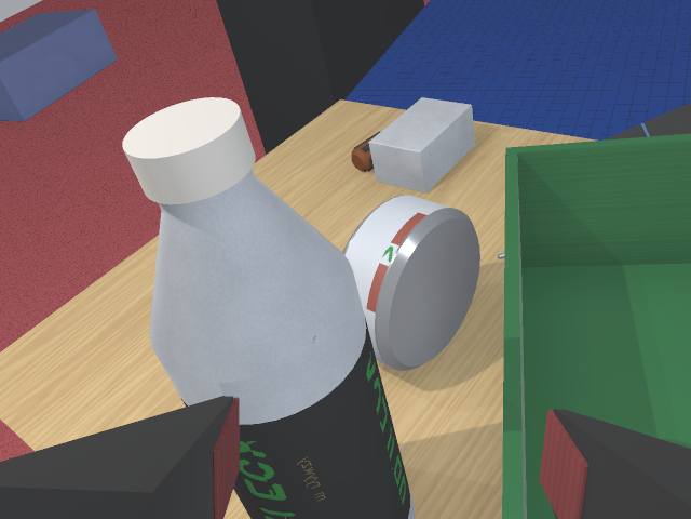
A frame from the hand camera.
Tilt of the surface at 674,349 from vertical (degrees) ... 90°
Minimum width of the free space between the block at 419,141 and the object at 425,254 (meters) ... 0.100 m
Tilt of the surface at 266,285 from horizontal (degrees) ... 64°
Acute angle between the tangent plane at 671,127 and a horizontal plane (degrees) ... 47°
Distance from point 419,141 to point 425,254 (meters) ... 0.174 m
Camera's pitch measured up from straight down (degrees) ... 52°
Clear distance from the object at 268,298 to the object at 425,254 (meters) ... 0.033 m
